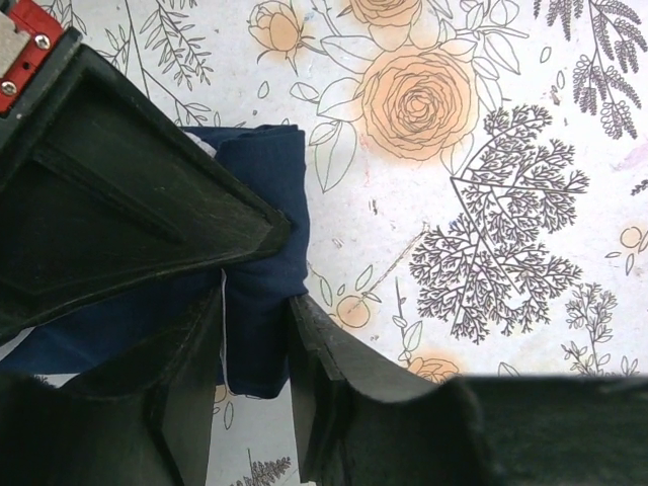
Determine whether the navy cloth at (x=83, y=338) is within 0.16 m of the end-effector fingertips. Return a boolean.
true

